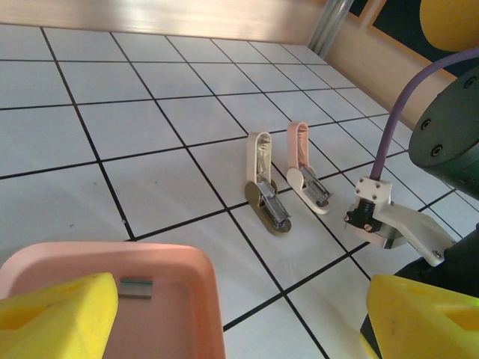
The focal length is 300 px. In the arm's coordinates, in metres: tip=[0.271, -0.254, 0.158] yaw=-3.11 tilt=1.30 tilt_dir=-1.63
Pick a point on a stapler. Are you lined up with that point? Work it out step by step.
Stapler: at (269, 196)
Going straight down, the gripper lands: below the picture
Gap right in the picture ≈ 0.072 m
Gap up in the picture ≈ 0.175 m
Picture right, in the arm's axes = (cos(yaw), sin(yaw)) = (cos(-3.11), sin(-3.11)) = (-1.000, -0.032)
Picture up, in the arm's axes = (-sin(yaw), cos(yaw)) = (0.032, -1.000)
Move = gap right × picture right + gap up × picture up = 0.072 × (-1.000, -0.032) + 0.175 × (0.032, -1.000) = (-0.066, -0.177) m
New position = tip + move = (0.271, -0.254) + (-0.066, -0.177) = (0.205, -0.431) m
Distance to move = √((-0.066)² + (-0.177)²) = 0.189 m
Lined up (within 0.02 m)? 0.189 ≥ 0.02, so no
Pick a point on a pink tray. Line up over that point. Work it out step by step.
Pink tray: at (187, 299)
Going straight down, the gripper lands: below the picture
Gap right in the picture ≈ 0.003 m
Gap up in the picture ≈ 0.062 m
Picture right, in the arm's axes = (cos(yaw), sin(yaw)) = (cos(-3.11), sin(-3.11)) = (-1.000, -0.032)
Picture up, in the arm's axes = (-sin(yaw), cos(yaw)) = (0.032, -1.000)
Move = gap right × picture right + gap up × picture up = 0.003 × (-1.000, -0.032) + 0.062 × (0.032, -1.000) = (-0.001, -0.062) m
New position = tip + move = (0.271, -0.254) + (-0.001, -0.062) = (0.270, -0.316) m
Distance to move = √((-0.001)² + (-0.062)²) = 0.062 m
Lined up to begin with (within 0.02 m)? 0.062 ≥ 0.02, so no
